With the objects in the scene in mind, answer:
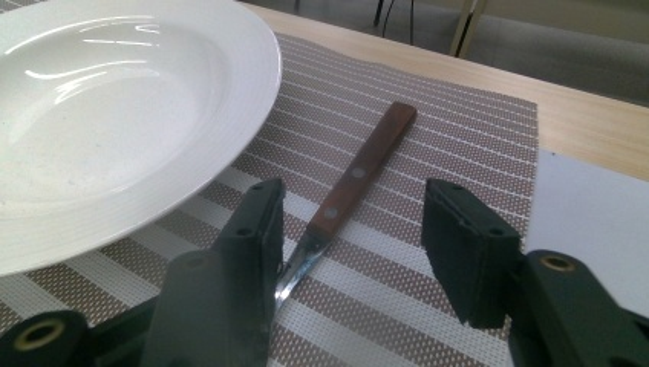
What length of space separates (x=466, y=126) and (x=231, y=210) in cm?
14.1

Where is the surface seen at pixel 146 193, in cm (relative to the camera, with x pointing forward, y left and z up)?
(12.8, 6.9, -0.4)

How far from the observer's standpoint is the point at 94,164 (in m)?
0.169

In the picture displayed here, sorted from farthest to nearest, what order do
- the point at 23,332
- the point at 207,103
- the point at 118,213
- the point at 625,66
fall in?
the point at 625,66 → the point at 207,103 → the point at 118,213 → the point at 23,332

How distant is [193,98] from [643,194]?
24.2 centimetres

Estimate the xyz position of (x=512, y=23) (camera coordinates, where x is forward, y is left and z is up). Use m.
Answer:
(1.176, -0.670, 0.569)

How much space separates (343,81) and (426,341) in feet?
0.540

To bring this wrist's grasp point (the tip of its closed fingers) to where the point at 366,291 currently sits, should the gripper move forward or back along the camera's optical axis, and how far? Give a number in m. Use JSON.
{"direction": "forward", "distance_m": 0.022}

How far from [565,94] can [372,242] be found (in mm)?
197

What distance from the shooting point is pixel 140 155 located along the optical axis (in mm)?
172

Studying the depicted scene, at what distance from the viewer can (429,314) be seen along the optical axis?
0.129m

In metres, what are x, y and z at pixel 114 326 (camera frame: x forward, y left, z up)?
(0.062, 0.039, -0.027)

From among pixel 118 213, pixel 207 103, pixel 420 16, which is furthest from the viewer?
pixel 420 16

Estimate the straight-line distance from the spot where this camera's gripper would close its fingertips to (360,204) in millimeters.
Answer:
49

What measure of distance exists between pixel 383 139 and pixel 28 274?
17.1 centimetres

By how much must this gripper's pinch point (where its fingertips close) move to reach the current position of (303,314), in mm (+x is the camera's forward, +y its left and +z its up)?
(17, 17, -45)

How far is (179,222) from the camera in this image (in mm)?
155

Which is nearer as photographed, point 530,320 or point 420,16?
point 530,320

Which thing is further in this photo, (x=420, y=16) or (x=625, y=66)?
(x=420, y=16)

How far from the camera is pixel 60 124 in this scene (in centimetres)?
18.7

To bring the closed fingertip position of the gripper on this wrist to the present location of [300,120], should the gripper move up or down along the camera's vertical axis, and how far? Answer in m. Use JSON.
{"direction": "up", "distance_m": 0.044}

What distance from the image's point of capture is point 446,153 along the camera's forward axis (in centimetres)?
18.1

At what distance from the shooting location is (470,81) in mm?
243

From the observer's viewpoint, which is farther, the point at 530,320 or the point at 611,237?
the point at 611,237

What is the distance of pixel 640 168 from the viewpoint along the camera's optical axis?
0.598ft

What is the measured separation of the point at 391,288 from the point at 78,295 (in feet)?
0.415

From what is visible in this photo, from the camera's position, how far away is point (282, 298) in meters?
0.133
